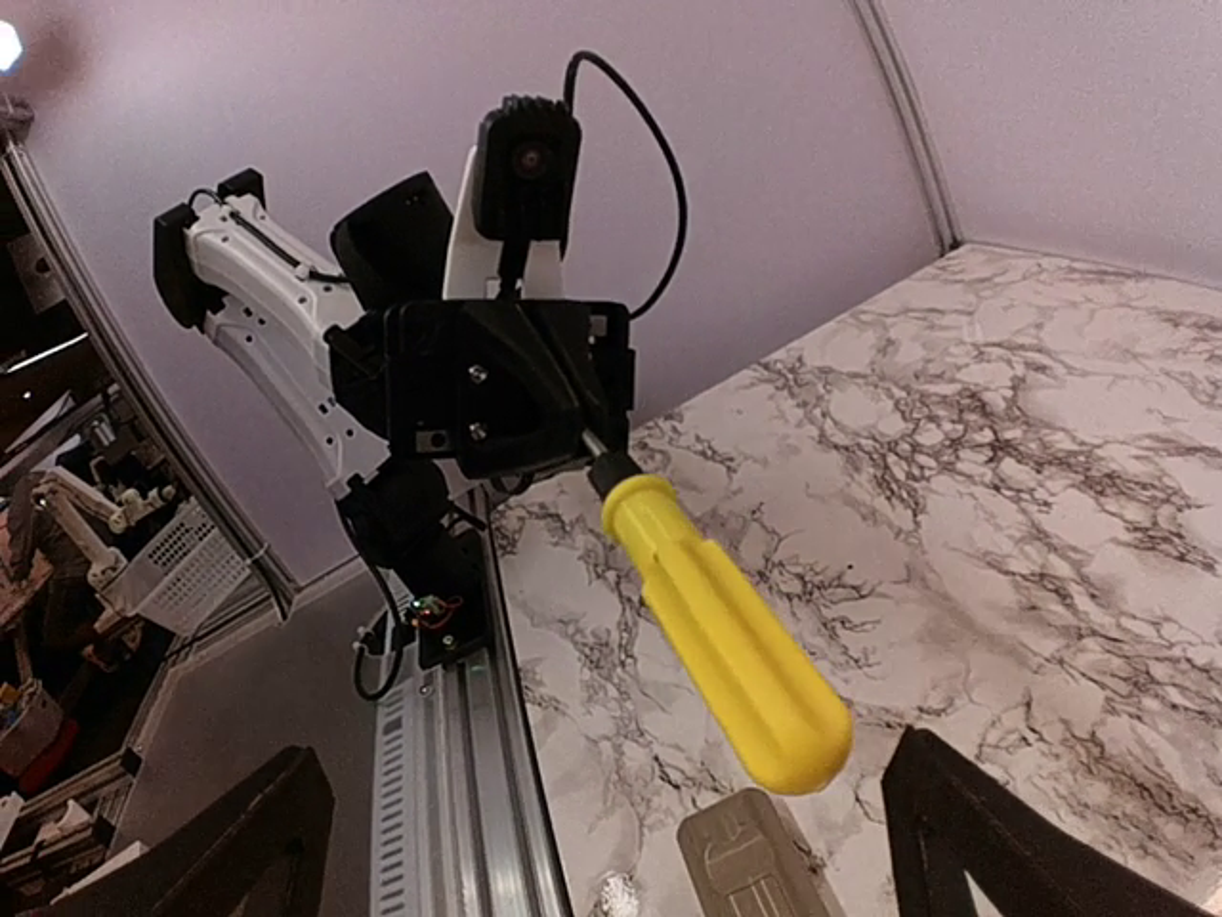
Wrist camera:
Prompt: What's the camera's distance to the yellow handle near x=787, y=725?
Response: The camera is 3.6 inches from the yellow handle near x=787, y=725.

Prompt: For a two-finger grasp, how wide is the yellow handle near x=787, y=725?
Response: 0.7 inches or so.

